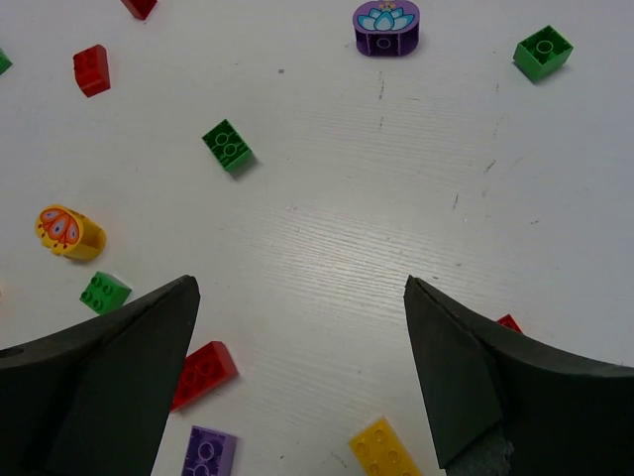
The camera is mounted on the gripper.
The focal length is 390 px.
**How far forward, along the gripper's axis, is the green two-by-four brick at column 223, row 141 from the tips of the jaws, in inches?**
Looks like 9.5 in.

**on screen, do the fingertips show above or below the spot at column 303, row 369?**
In the camera image, the fingertips are above the spot at column 303, row 369.

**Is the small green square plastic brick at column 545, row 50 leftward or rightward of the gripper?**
Right, judging by the image.

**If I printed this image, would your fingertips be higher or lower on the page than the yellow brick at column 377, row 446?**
The fingertips are higher in the image.

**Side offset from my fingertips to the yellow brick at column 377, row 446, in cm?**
Probably 5.0 cm to the right.

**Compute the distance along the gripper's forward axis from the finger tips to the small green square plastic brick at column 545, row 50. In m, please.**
Approx. 0.268 m.

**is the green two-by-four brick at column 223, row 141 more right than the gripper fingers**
No

